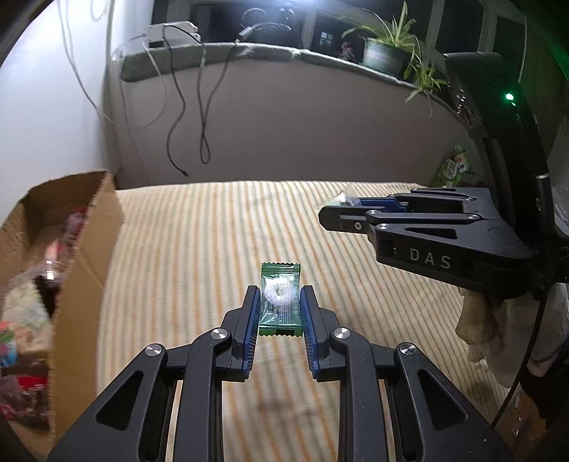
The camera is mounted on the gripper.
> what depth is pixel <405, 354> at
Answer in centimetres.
6.1 centimetres
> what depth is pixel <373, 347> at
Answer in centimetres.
7.1 centimetres
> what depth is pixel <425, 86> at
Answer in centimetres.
36.3 centimetres
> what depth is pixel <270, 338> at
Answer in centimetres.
15.0 centimetres
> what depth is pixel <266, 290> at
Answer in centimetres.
12.3 centimetres
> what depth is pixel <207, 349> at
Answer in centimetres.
6.6 centimetres
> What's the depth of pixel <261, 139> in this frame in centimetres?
53.2 centimetres
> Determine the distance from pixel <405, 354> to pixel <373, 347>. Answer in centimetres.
1.4 centimetres
